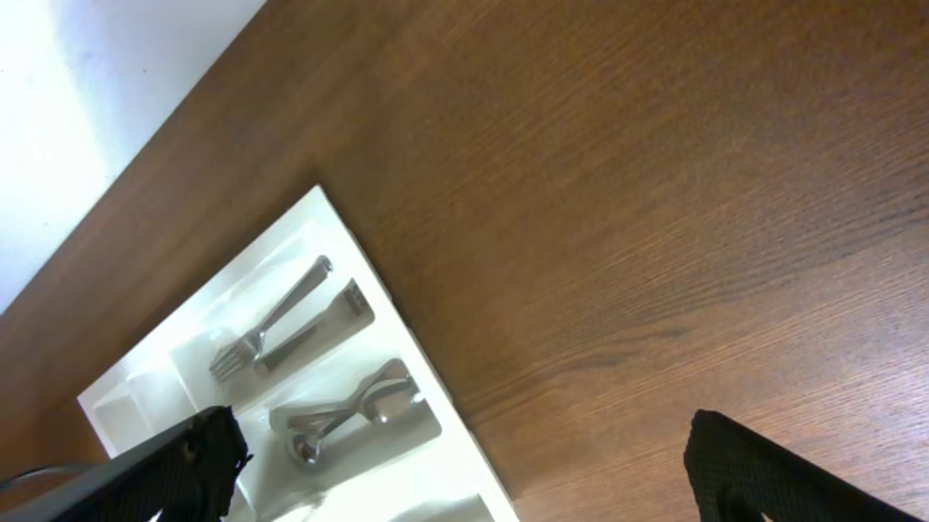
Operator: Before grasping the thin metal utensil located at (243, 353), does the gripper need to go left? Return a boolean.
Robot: True
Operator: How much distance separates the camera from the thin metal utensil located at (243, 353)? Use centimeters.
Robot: 47.9
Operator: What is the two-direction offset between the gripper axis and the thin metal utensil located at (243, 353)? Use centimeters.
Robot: left 22.4; down 21.5
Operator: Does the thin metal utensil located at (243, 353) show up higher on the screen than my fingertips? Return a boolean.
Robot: True
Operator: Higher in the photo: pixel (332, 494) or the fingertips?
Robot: The fingertips
